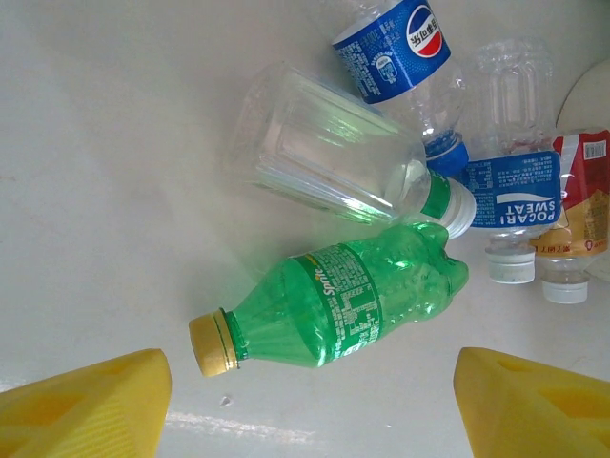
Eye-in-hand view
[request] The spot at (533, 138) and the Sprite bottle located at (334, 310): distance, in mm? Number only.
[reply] 170
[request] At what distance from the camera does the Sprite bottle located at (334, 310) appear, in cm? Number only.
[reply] 18.1
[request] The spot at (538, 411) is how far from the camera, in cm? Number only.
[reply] 6.1
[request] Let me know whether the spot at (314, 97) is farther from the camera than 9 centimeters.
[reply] yes
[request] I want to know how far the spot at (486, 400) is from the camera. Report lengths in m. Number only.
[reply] 0.079
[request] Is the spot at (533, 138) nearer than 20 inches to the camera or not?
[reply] yes
